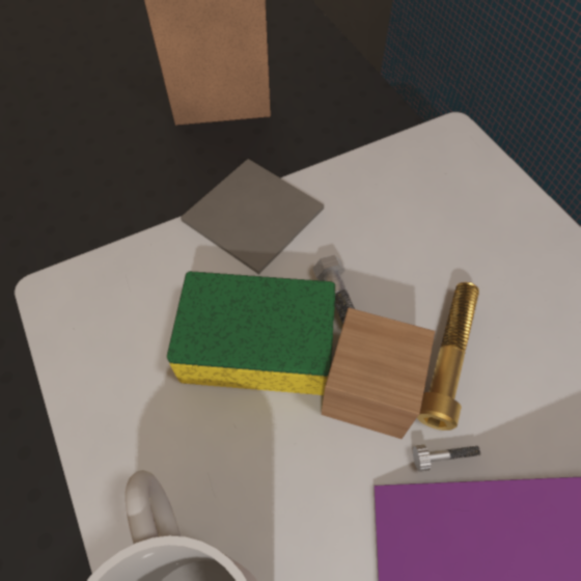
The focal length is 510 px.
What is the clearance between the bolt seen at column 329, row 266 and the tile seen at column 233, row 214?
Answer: approximately 3.0 cm
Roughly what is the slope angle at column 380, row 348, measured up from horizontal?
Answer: approximately 0 deg
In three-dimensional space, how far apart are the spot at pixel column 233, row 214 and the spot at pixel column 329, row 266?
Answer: approximately 9.1 cm
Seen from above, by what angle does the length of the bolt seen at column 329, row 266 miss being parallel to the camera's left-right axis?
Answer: approximately 72 deg
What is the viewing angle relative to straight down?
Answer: approximately 31 deg
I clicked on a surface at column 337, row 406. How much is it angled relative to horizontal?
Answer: approximately 90 deg
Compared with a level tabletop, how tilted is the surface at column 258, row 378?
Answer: approximately 90 deg
